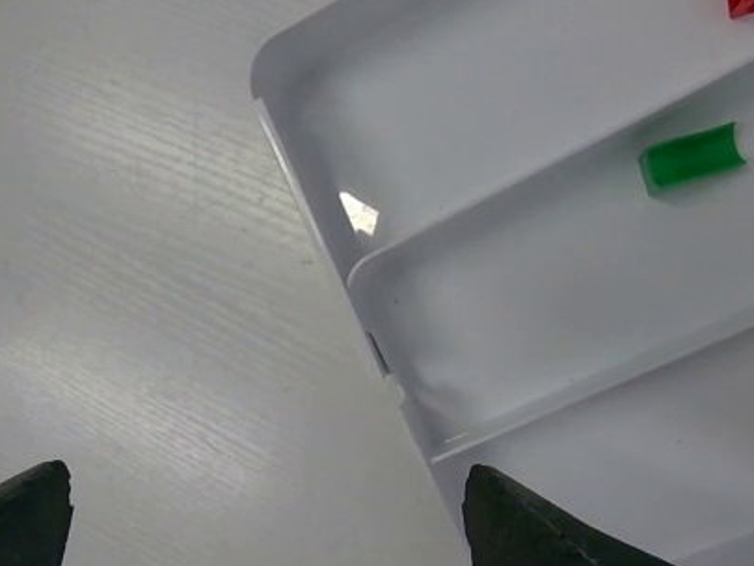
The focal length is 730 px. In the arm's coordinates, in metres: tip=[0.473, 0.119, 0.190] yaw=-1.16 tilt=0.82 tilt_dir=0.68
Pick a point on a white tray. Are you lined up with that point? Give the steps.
White tray: pixel (658, 360)
Going straight down, the gripper lands at: (388, 400)
Gap right in the picture ≈ 0.103 m
Gap up in the picture ≈ 0.018 m
Picture right, in the arm's axes = (cos(yaw), sin(yaw)) = (cos(-1.16), sin(-1.16)) = (0.399, -0.917)
Picture up, in the arm's axes = (-sin(yaw), cos(yaw)) = (0.917, 0.399)
Move = gap right × picture right + gap up × picture up = 0.103 × (0.399, -0.917) + 0.018 × (0.917, 0.399) = (0.058, -0.087) m
Target = tip + move = (0.473, 0.119) + (0.058, -0.087) = (0.531, 0.032) m
Length of the move = √(0.058² + (-0.087)²) = 0.105 m
Lined up (within 0.02 m)? 0.105 ≥ 0.02, so no
